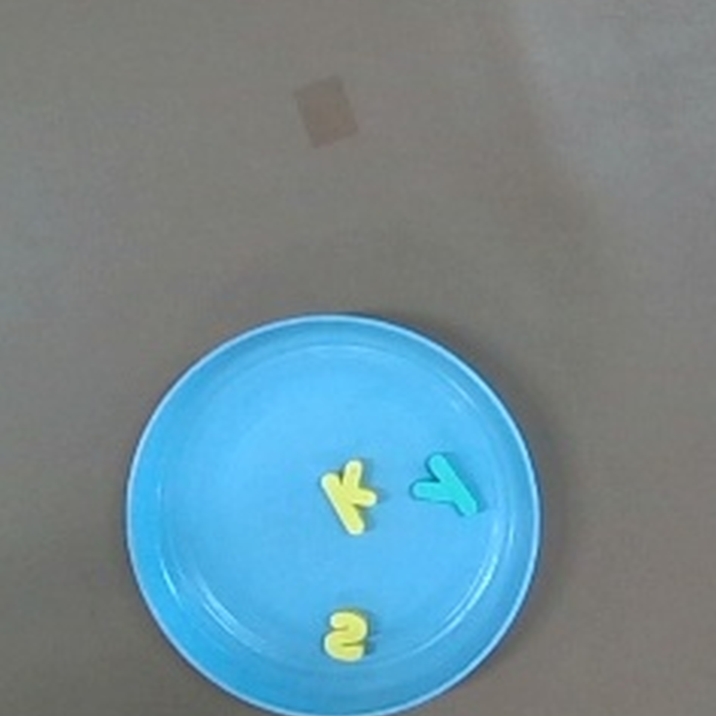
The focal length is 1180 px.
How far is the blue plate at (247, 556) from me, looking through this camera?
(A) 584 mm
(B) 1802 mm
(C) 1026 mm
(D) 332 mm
(A) 584 mm
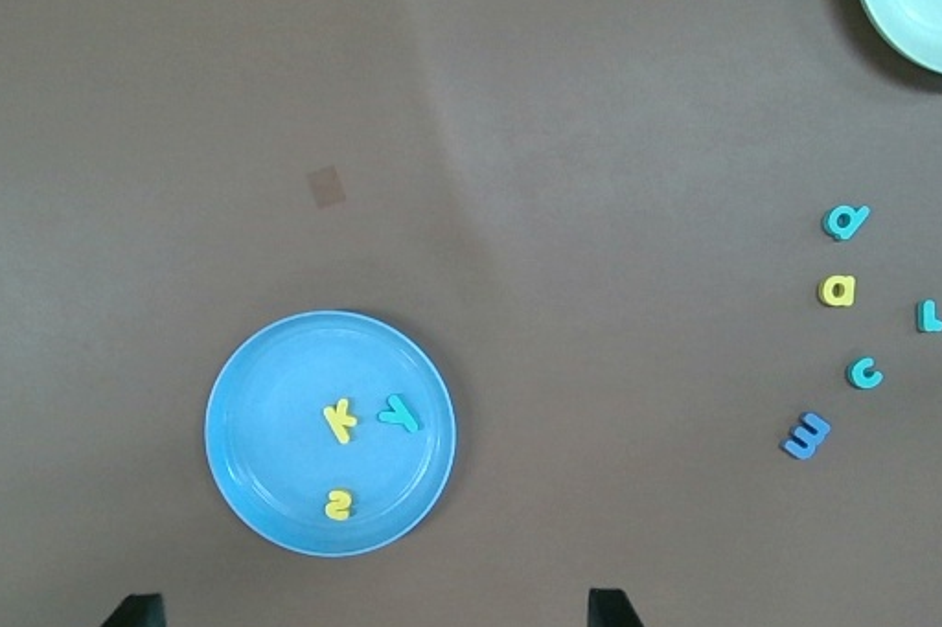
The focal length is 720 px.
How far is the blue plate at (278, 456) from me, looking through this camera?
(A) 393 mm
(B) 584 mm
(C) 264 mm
(B) 584 mm
